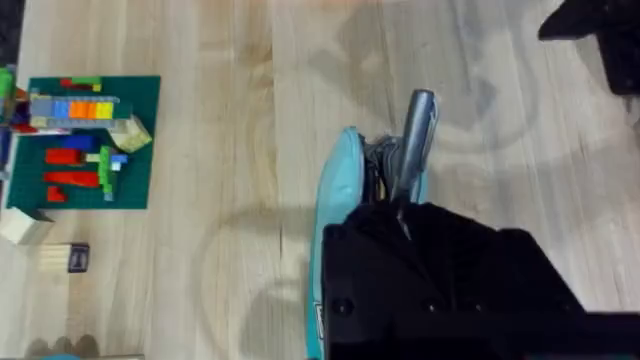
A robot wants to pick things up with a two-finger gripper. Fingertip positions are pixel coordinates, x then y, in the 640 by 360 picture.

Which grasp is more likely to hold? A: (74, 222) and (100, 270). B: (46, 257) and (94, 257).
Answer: B

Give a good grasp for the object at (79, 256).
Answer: [[62, 291], [74, 225]]

